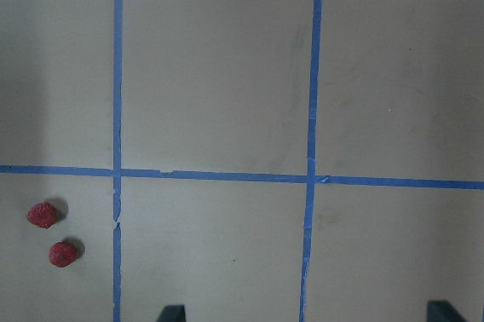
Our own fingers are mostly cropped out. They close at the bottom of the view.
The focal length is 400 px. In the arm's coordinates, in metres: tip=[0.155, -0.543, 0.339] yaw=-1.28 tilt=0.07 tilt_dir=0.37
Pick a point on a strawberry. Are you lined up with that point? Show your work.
Strawberry: pixel (63, 253)
Spot straight below the gripper: (288, 206)
Gap right in the picture: about -0.279 m
Gap up in the picture: about -0.049 m
Picture right, in the arm's axes = (cos(yaw), sin(yaw)) = (cos(-1.28), sin(-1.28)) = (0.287, -0.958)
Picture up, in the arm's axes = (-sin(yaw), cos(yaw)) = (0.958, 0.287)
Move = gap right * picture right + gap up * picture up = -0.279 * (0.287, -0.958) + (-0.049) * (0.958, 0.287) = (-0.127, 0.253) m
Goal = tip + move = (0.155, -0.543) + (-0.127, 0.253) = (0.028, -0.290) m
Distance to move = sqrt((-0.127)^2 + 0.253^2) = 0.283 m
Lined up (within 0.02 m)? 0.283 >= 0.02, so no
